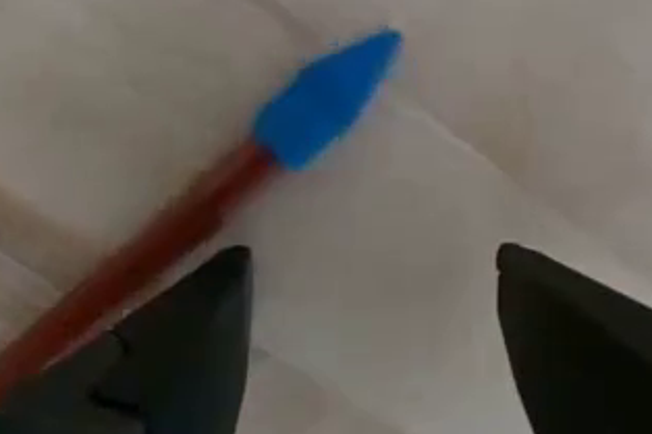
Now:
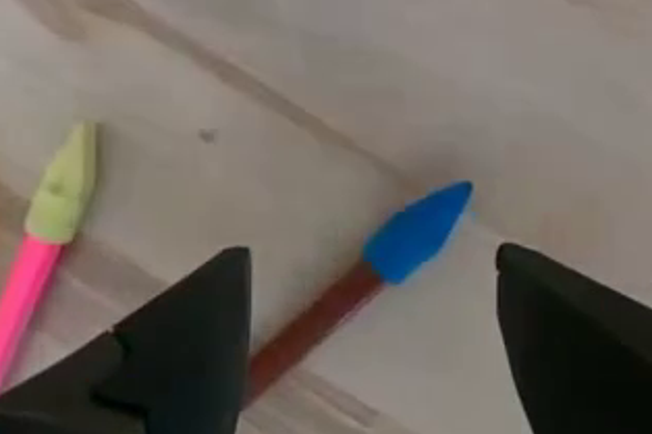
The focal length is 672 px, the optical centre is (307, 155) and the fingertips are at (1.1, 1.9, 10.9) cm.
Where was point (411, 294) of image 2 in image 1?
[312, 182]
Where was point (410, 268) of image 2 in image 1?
[312, 151]
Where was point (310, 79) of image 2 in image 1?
out of view
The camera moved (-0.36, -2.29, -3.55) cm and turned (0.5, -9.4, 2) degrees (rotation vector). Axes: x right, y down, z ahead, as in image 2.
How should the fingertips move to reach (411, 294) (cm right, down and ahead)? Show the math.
Same point in image 1: (312, 182)
Lens distortion: small
Corrected for the turn = (312, 182) rotated by (-0.5, 9.4, -2) degrees = (424, 186)
Shift in y = 186 − 294 = -108 px
Pixels from centre = 186 − 155 = 31 px
Depth = (focal length × move down − pixels from centre × move ahead) ÷ shift = (672 × (-2.29) − 31 × (-3.55)) ÷ (-108) = (-1538.88 − (-110.05)) ÷ (-108) = -1428.83 ÷ (-108) = 13.2 cm
Right of the camera = (x − centre x) × depth ÷ focal length = (411 − 307) × 13.2 ÷ 672 = 2.0 cm
Down from the camera = (y − centre y) × depth ÷ focal length = (294 − 155) × 13.2 ÷ 672 = 2.7 cm
From the fingertips = (right, down, depth) − fingertips = (2.0, 2.7, 13.2) − (1.1, 1.9, 10.9) = (0.9, 0.8, 2.3) cm
Between the fingers? no
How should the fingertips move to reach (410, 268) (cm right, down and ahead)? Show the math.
Same point in image 1: (312, 151)
Lens distortion: small
Corrected for the turn = (312, 151) rotated by (-0.5, 9.4, -2) degrees = (423, 155)
Shift in y = 155 − 268 = -113 px
Pixels from centre = 155 − 155 = 0 px
Depth = (focal length × move down − pixels from centre × move ahead) ÷ shift = (672 × (-2.29) − 0 × (-3.55)) ÷ (-113) = (-1538.88 − 0) ÷ (-113) = -1538.88 ÷ (-113) = 13.6 cm
Right of the camera = (x − centre x) × depth ÷ focal length = (410 − 307) × 13.6 ÷ 672 = 2.1 cm
Down from the camera = (y − centre y) × depth ÷ focal length = (268 − 155) × 13.6 ÷ 672 = 2.3 cm
From the fingertips = (right, down, depth) − fingertips = (2.1, 2.3, 13.6) − (1.1, 1.9, 10.9) = (1.0, 0.4, 2.7) cm
Between the fingers? no
